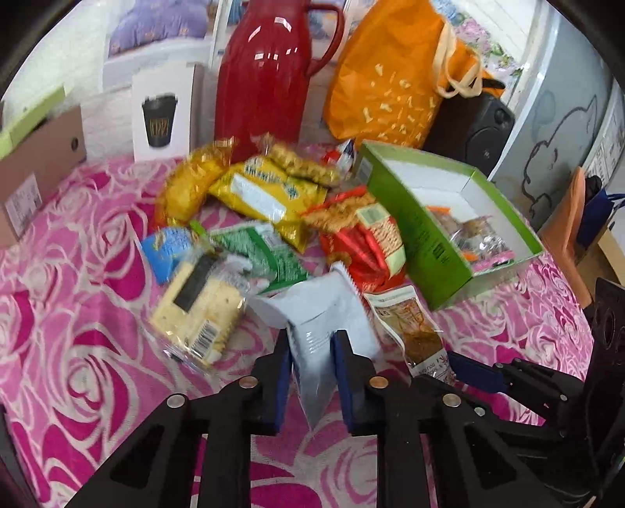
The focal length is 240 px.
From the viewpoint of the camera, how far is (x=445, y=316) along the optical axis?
8.34 inches

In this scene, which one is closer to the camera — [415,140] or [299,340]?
[299,340]

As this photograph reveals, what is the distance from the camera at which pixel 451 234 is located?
7.68 inches

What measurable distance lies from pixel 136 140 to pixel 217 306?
30.7cm

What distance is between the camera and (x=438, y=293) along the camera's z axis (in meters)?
0.200

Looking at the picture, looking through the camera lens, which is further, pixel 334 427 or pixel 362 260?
pixel 362 260

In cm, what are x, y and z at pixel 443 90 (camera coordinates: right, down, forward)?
(24.0, -33.8, 29.8)

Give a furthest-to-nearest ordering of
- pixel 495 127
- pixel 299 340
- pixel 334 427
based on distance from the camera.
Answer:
pixel 495 127
pixel 334 427
pixel 299 340

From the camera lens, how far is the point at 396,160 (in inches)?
11.81

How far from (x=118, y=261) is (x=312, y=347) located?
0.185 metres

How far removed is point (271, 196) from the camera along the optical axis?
202mm

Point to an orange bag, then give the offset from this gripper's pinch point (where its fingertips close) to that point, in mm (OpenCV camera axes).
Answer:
(390,78), offset (123, -347, 144)

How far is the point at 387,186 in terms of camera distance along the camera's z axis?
24.0cm

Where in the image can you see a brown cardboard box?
(34, 171)

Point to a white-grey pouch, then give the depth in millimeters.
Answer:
[324, 312], 120 millimeters

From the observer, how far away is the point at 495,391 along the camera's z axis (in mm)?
116

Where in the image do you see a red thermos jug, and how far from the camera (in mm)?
(262, 78), 227 mm

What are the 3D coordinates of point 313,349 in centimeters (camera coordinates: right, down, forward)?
(0.0, 3.4, 10.7)

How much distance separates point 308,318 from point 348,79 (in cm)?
33.4

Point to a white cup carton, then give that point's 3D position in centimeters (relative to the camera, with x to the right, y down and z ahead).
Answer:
(160, 113), at (-21.2, -22.2, 22.6)

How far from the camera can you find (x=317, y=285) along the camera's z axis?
128mm

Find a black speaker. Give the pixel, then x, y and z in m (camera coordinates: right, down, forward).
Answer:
(476,128), at (0.291, -0.260, 0.298)

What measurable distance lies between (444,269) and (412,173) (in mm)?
212
